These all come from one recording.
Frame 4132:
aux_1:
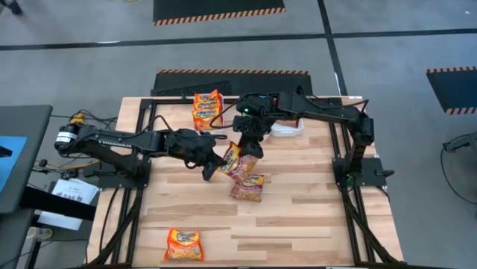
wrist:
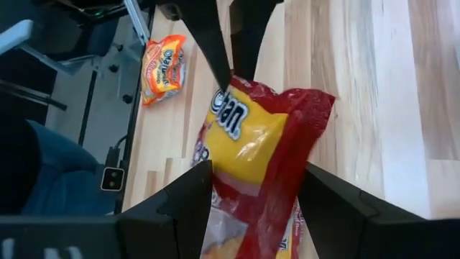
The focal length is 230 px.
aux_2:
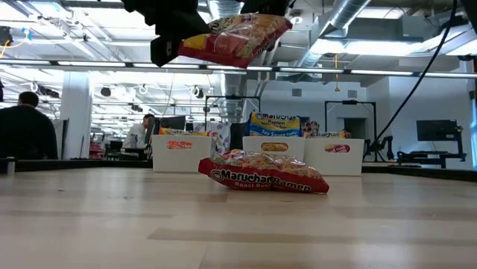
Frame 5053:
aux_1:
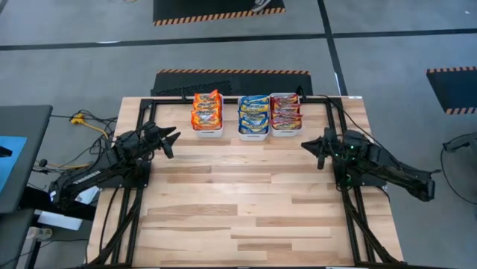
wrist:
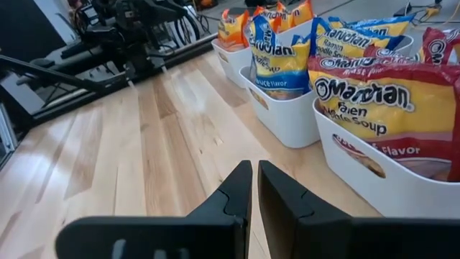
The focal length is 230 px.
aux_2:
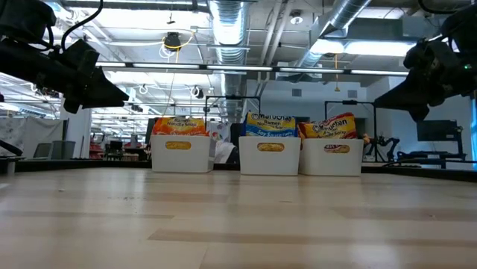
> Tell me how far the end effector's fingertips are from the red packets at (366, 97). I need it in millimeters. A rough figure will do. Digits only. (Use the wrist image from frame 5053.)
120
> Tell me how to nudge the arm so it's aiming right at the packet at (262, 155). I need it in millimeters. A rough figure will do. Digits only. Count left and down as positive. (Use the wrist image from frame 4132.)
[-1, -15]
